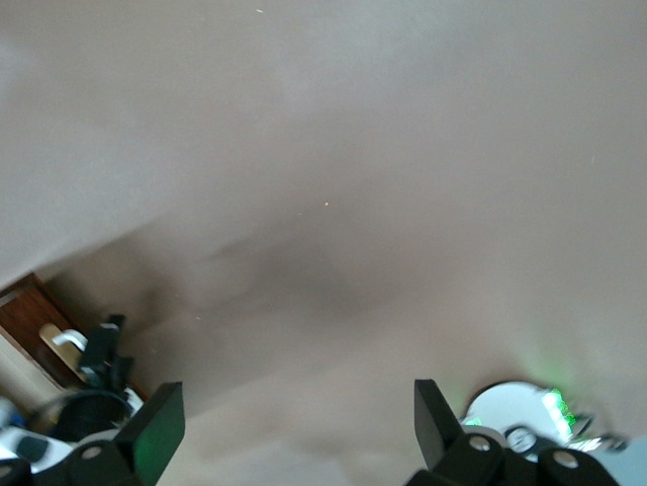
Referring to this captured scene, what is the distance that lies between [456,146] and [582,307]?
1.182 feet

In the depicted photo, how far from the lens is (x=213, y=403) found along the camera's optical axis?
77.8cm

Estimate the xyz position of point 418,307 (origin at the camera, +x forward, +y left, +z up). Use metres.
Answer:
(0.670, -0.157, -0.107)

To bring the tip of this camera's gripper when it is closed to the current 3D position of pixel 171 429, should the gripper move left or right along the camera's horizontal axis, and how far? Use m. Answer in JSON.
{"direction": "left", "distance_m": 0.044}

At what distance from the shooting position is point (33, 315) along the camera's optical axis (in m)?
0.513

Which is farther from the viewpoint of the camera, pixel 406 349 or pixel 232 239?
pixel 406 349

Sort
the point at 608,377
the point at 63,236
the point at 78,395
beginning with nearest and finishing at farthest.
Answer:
the point at 78,395
the point at 63,236
the point at 608,377

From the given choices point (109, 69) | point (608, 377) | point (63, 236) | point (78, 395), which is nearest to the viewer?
point (78, 395)

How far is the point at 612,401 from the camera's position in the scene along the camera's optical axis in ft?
2.389

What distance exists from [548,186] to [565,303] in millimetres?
212

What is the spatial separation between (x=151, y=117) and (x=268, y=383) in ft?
1.668

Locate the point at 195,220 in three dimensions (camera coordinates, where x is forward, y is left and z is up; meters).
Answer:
(0.627, 0.209, 0.039)

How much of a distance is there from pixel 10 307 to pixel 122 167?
24.1cm

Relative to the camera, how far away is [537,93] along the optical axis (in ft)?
1.739

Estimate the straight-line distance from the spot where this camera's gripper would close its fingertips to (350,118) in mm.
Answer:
461

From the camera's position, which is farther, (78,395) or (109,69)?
(109,69)

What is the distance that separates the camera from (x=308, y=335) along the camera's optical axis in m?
0.703

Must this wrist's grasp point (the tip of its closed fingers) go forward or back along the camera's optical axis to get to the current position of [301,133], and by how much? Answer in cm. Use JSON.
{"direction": "forward", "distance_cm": 40.3}

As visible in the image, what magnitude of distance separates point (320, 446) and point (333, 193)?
0.541 m

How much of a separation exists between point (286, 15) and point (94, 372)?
532 millimetres

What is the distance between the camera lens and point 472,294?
0.656 meters

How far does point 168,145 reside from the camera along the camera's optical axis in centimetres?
58.2

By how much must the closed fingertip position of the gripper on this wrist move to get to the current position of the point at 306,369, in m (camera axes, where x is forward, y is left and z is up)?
(0.569, 0.025, -0.173)

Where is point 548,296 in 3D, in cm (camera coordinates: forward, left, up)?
(65.0, -37.2, -8.6)

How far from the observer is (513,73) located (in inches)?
20.56

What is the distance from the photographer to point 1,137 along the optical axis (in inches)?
23.06

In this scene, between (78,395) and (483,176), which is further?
(483,176)
